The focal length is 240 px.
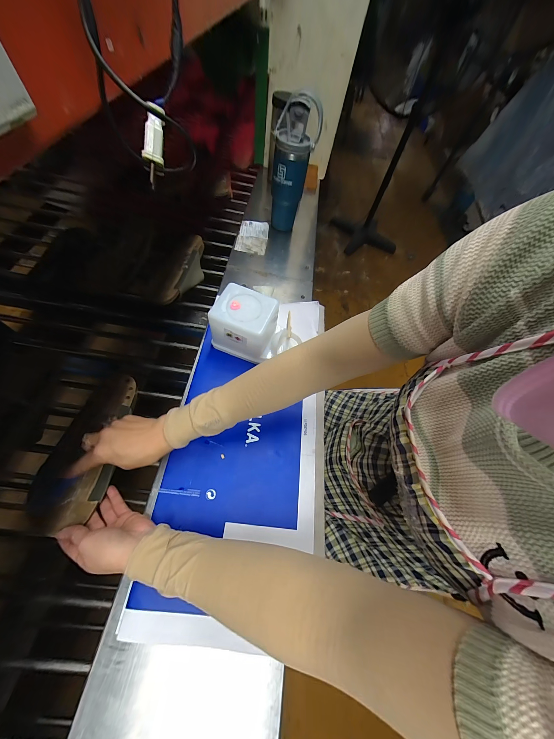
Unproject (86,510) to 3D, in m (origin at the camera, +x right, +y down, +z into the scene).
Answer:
(-0.276, 0.205, 0.344)

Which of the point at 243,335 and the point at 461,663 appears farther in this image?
the point at 243,335

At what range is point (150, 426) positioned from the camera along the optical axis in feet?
1.117

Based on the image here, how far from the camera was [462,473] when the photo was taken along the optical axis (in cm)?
19.6

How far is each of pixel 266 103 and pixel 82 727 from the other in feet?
4.876

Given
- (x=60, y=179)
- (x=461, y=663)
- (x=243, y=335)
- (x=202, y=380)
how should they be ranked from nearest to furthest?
(x=461, y=663) → (x=243, y=335) → (x=202, y=380) → (x=60, y=179)

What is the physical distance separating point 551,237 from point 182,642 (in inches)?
21.67

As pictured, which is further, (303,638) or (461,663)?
(303,638)

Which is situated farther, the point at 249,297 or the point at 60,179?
the point at 60,179

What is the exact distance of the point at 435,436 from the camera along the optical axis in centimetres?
22.7

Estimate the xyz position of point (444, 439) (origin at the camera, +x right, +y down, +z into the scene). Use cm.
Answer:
(15.4, 6.4, 21.8)

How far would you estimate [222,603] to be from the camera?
0.786 feet

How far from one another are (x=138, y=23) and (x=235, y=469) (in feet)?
1.639

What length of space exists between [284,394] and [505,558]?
0.792ft

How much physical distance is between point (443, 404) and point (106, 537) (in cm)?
41.2

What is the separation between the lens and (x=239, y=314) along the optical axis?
43.4cm

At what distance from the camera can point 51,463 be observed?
373 mm

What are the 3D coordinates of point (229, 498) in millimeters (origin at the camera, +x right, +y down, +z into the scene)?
(-75, 207, 380)

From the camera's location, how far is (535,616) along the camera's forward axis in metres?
0.141

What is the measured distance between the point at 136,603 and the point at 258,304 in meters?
0.478

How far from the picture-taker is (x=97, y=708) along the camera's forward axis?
0.907ft

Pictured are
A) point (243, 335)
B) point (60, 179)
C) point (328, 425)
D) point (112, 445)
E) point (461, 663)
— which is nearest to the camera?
point (461, 663)

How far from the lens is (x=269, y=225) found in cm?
76.4
